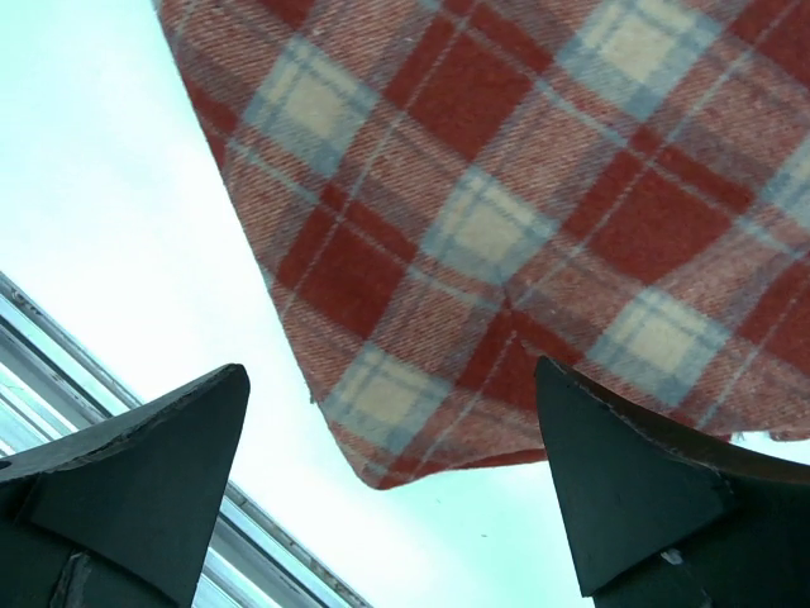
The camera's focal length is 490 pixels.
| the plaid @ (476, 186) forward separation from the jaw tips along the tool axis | 0.090 metres |
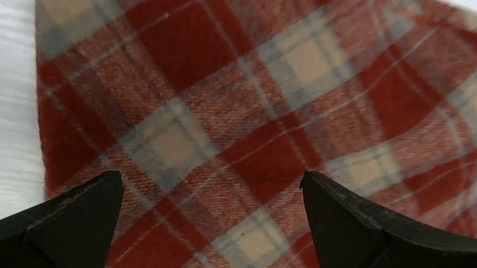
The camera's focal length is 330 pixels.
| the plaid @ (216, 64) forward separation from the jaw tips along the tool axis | 0.065 metres |
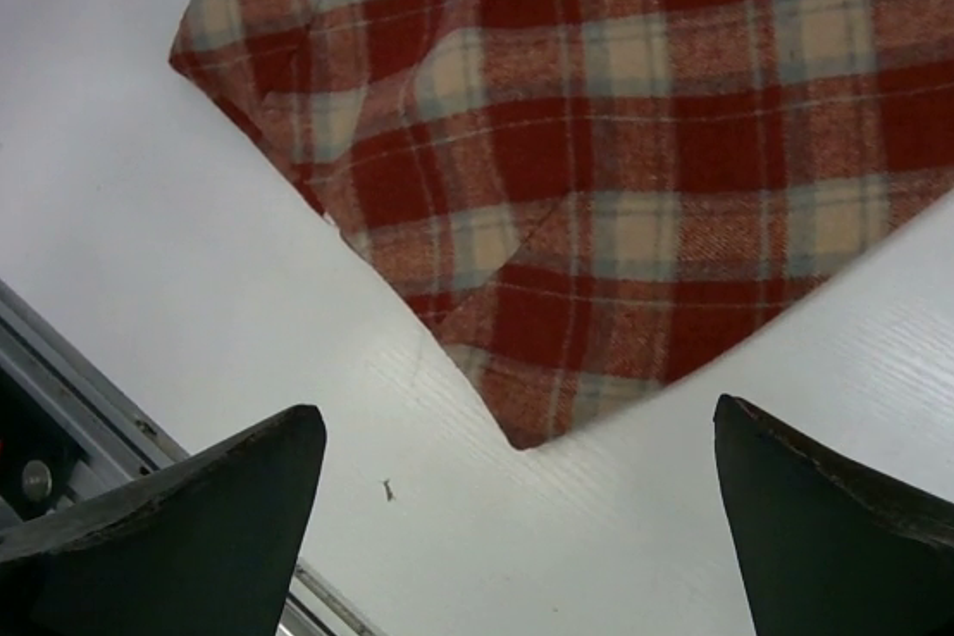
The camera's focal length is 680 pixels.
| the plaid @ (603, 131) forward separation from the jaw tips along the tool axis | 0.213 metres |
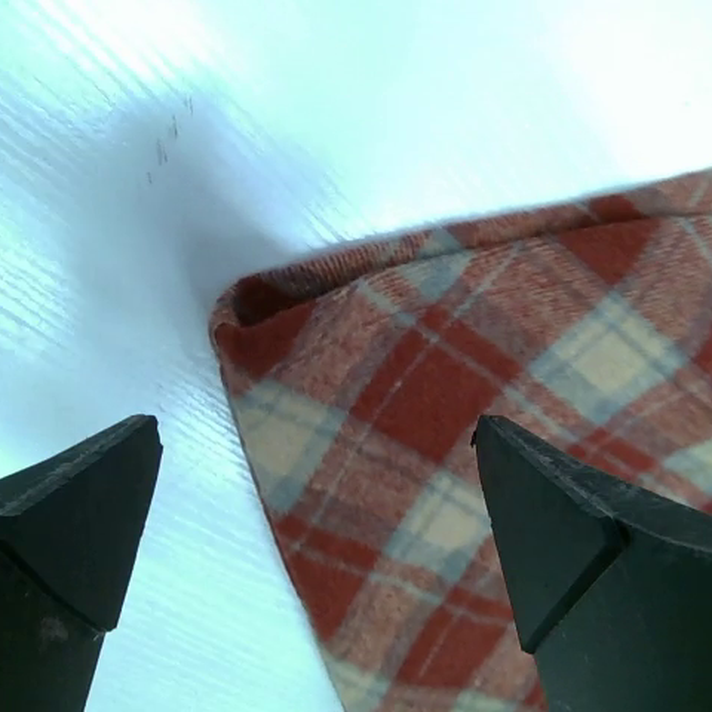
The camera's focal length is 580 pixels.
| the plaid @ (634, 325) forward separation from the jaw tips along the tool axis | 0.071 metres |
